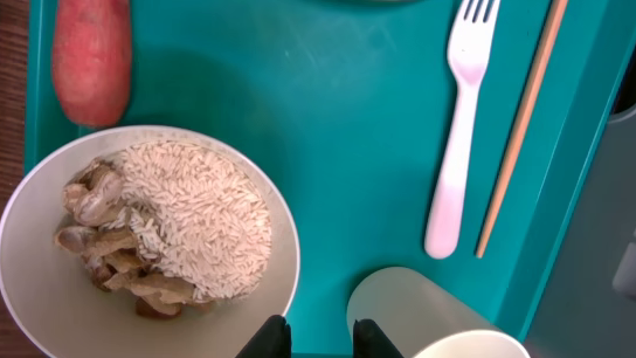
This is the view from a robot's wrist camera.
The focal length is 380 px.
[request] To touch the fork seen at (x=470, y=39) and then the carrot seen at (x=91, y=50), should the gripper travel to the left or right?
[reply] left
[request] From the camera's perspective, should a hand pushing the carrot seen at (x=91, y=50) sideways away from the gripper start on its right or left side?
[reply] right
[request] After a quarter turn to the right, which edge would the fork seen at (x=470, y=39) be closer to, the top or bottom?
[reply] bottom
